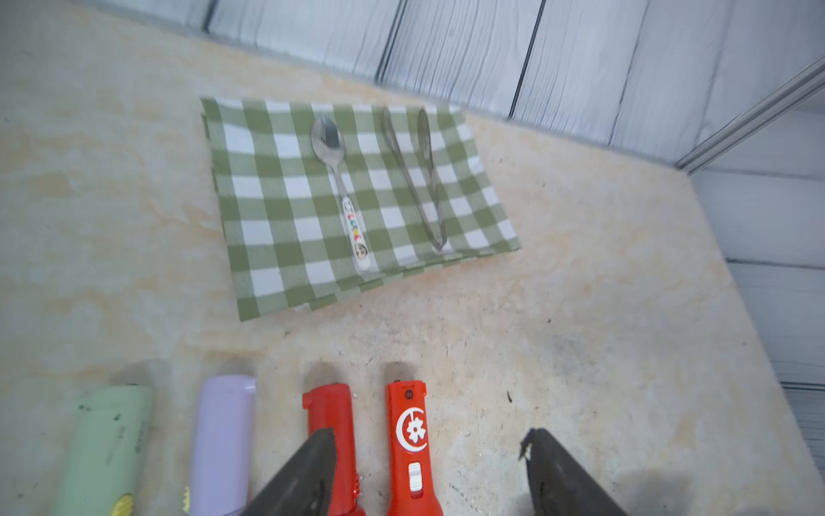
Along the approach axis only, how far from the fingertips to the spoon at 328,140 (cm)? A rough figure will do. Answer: 29 centimetres forward.
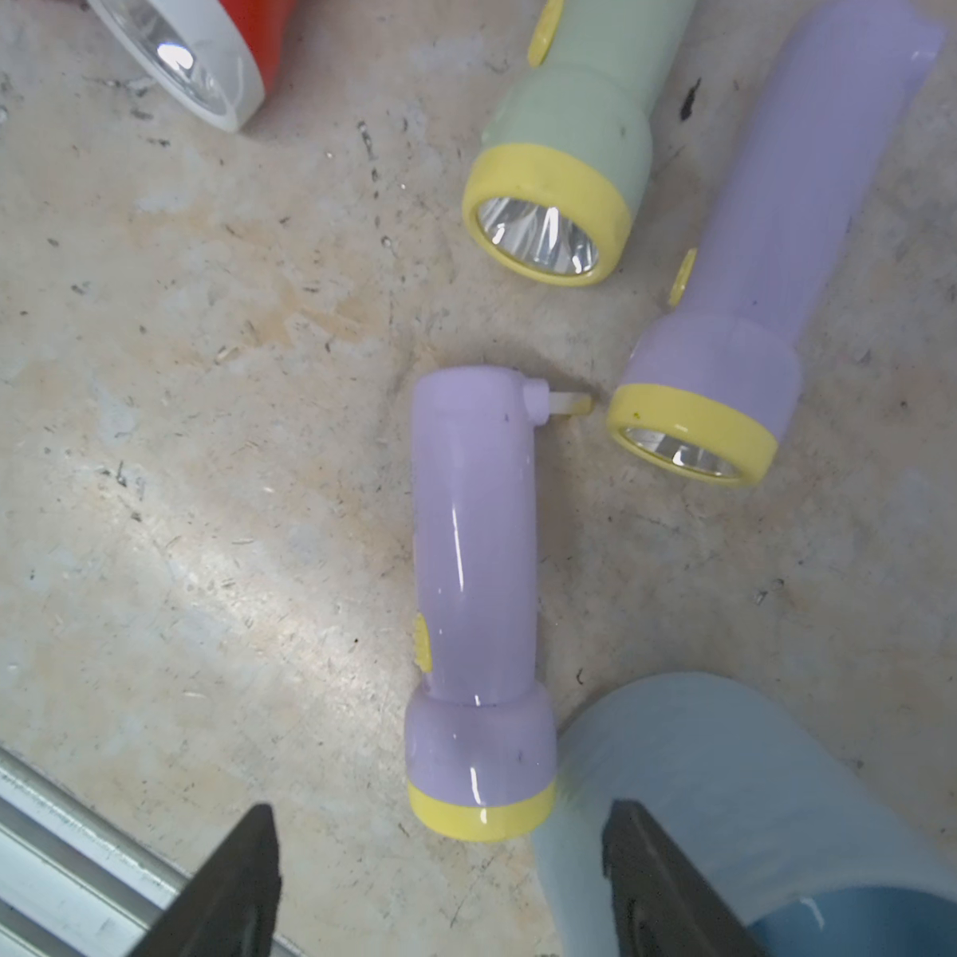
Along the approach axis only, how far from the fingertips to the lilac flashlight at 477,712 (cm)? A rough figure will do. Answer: 5 centimetres forward.
